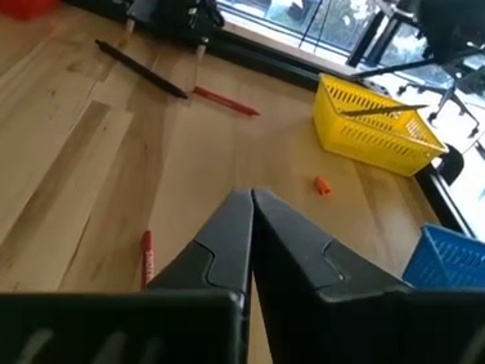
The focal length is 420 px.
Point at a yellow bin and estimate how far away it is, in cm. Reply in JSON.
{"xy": [391, 140], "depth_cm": 48.9}
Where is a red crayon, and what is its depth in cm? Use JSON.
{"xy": [148, 236], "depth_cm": 30.3}
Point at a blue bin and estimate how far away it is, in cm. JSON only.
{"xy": [431, 269], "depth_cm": 32.5}
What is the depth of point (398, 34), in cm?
332.0
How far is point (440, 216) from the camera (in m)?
0.469
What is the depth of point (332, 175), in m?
0.467
